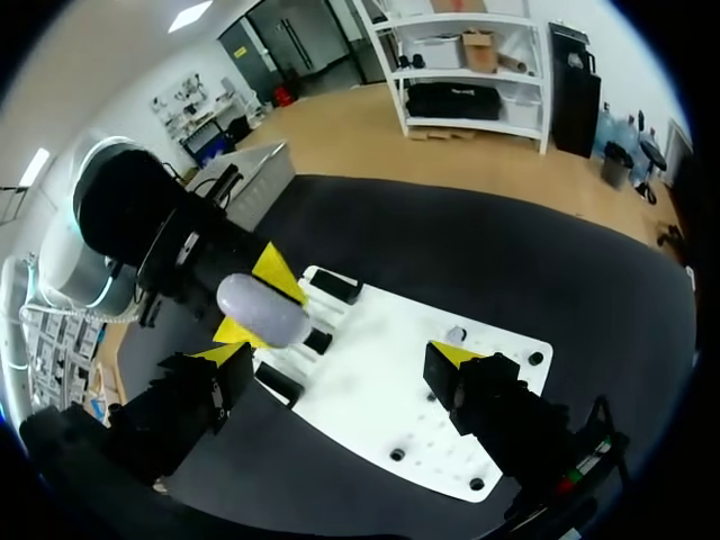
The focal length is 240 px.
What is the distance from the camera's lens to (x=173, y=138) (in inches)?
112.37

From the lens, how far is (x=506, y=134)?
4.532 ft

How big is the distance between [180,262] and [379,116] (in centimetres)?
256.6

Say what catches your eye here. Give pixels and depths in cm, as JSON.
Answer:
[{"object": "case", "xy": [261, 312], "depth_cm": 11.0}]

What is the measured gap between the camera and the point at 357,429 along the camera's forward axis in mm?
180

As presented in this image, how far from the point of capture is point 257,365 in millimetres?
255

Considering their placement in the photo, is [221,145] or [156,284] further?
[221,145]

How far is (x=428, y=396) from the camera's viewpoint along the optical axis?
17.7 centimetres

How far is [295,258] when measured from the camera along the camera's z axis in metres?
0.34

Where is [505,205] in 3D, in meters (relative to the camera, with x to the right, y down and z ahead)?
(0.207, -0.074, 0.253)

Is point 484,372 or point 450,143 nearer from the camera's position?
point 484,372

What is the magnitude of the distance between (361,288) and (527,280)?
0.18 m

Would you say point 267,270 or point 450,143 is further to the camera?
point 450,143

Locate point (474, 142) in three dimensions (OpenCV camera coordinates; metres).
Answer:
(0.967, -0.909, 1.447)

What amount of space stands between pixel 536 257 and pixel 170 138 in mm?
4610

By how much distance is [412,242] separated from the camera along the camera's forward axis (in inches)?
10.99

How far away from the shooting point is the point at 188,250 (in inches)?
5.44

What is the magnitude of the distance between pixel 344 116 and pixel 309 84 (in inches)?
78.80
